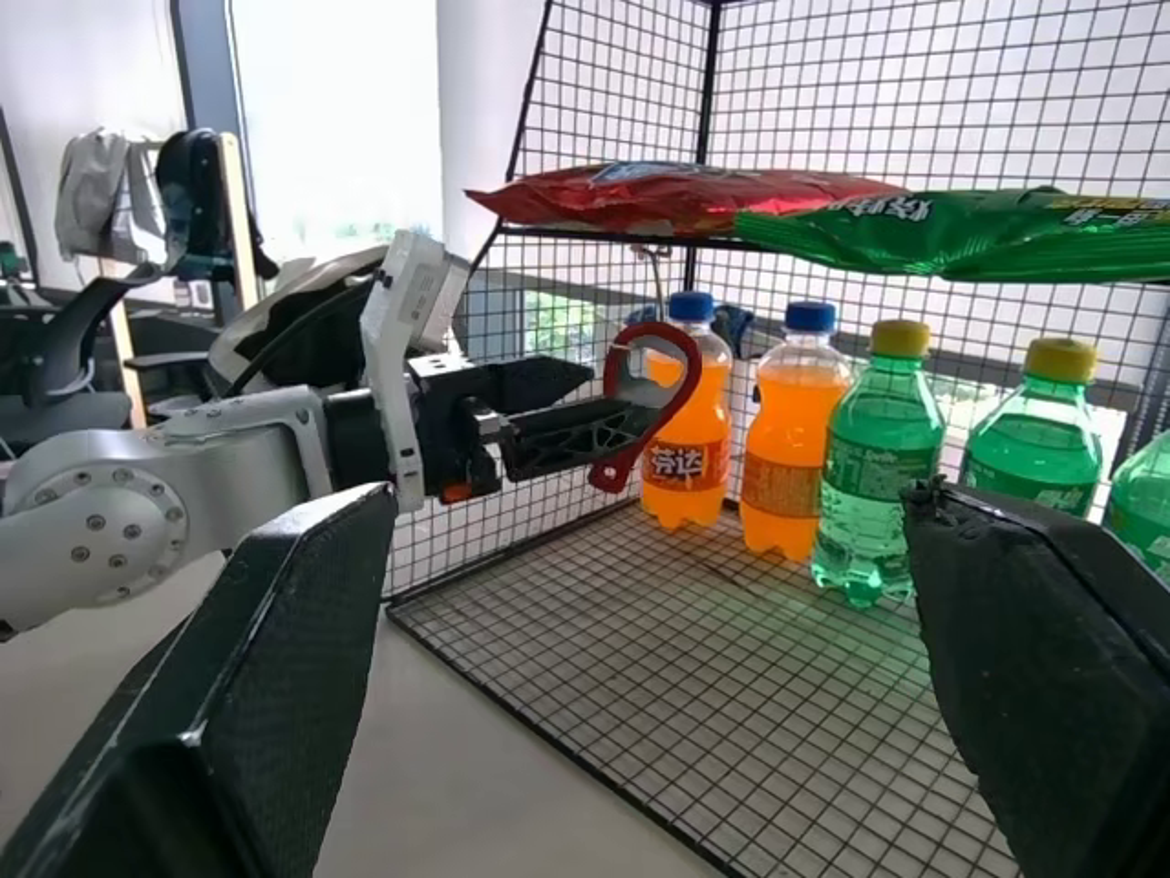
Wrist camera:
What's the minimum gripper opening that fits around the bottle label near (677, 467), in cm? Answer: My estimate is 3.2 cm.
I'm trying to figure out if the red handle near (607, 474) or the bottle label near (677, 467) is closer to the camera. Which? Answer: The red handle is closer to the camera.
